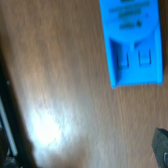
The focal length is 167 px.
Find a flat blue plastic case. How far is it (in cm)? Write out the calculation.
Pixel: (131, 32)
Edges: (104, 36), (160, 31)
Size in pixels = √((160 - 104)² + (36 - 31)²) = 56 px
Physical size ≈ 5.2 cm
Distance = focal length · physical size / size in pixels = 167 · 5.2 / 56 = 15.5 cm
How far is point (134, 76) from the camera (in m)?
0.18
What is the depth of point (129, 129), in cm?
20.6
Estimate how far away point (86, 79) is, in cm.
20.7
